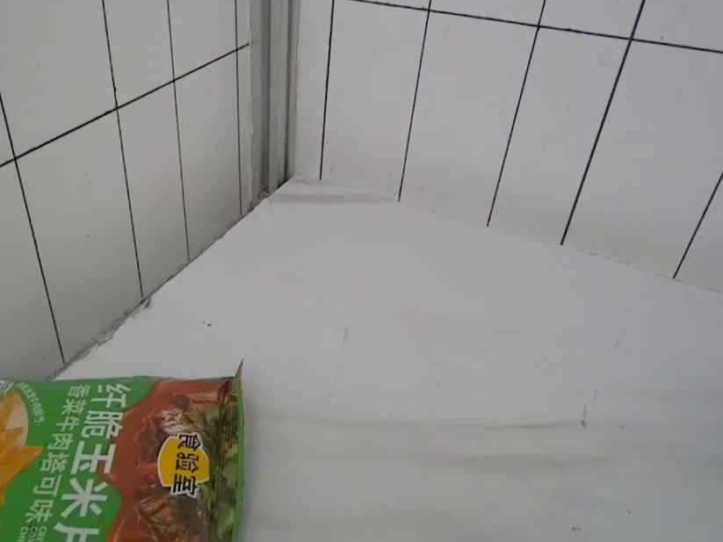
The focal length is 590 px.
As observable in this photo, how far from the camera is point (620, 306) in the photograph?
0.410 meters

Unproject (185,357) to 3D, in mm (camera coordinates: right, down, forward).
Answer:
(-100, 46, 321)

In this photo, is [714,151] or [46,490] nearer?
[46,490]

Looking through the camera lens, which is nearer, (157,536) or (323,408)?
(157,536)

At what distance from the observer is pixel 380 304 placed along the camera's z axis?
382 mm

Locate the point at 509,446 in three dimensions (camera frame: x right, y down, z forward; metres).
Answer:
(0.068, 0.081, 0.302)

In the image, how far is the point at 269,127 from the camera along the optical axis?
0.509 meters

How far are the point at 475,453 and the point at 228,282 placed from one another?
0.181 metres

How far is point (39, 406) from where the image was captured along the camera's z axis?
0.240 m

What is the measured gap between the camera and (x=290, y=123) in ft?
1.708

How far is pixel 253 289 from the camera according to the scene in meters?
0.378

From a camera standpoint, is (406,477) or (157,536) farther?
(406,477)

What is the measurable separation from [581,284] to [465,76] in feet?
0.532

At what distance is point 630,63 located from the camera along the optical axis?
424mm

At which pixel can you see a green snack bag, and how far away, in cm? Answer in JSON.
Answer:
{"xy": [65, 514], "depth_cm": 19.8}

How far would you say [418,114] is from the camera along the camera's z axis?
48.5 centimetres

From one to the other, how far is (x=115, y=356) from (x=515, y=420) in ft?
0.709

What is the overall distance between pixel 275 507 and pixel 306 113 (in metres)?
0.346
